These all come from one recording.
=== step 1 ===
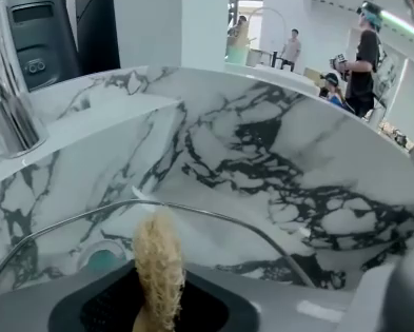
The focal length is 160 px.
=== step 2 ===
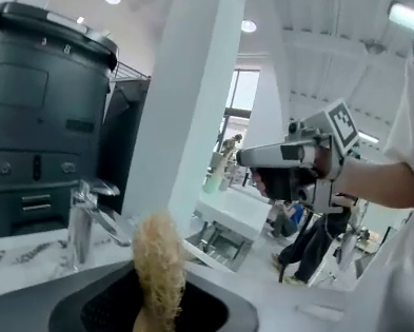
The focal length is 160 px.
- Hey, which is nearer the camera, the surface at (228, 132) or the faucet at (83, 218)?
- The faucet at (83, 218)
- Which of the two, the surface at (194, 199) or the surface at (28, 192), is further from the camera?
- The surface at (194, 199)
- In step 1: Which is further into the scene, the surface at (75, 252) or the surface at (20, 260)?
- The surface at (75, 252)
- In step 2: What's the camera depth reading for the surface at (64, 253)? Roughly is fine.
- About 18cm
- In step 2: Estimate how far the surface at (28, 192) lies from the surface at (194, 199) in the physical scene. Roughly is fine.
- About 62cm
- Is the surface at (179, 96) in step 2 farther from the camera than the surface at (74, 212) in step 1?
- Yes
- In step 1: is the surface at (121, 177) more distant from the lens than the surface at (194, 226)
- No
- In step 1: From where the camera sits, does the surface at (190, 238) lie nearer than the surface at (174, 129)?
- Yes
